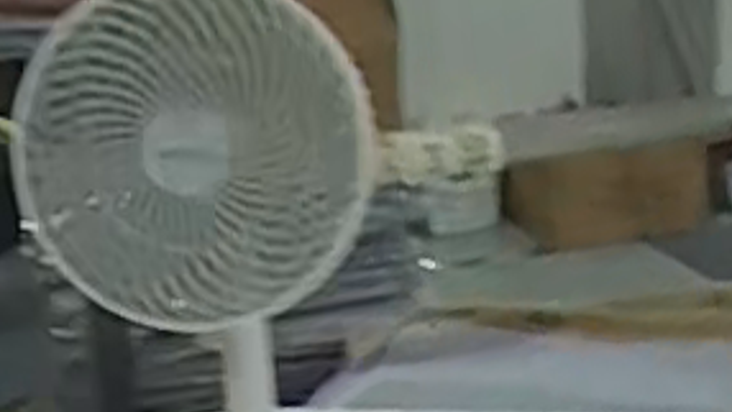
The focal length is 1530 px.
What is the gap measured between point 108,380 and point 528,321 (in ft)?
1.164

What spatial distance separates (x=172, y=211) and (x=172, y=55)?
75 mm

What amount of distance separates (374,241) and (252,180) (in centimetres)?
46.6

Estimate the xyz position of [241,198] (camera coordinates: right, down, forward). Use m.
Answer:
(-0.056, -0.003, 0.701)

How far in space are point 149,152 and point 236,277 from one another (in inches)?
2.64

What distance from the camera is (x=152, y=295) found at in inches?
27.11

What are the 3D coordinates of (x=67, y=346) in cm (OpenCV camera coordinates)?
(-21.0, 9.9, 108.6)

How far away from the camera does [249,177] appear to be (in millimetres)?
690

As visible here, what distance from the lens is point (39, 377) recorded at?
0.758 m

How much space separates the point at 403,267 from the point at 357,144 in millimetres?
537

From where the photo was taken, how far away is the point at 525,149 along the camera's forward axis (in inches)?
36.27

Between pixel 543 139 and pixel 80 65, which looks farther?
pixel 543 139

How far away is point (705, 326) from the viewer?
87.3 centimetres

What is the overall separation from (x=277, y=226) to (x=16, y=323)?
14.1 cm

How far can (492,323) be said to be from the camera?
0.936 m

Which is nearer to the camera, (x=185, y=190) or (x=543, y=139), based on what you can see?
(x=185, y=190)

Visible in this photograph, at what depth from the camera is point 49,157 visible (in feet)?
2.392

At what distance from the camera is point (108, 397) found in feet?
3.724

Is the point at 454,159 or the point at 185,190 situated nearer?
the point at 185,190

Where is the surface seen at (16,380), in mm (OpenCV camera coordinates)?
(-169, 85, 748)

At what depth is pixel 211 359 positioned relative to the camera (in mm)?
1081
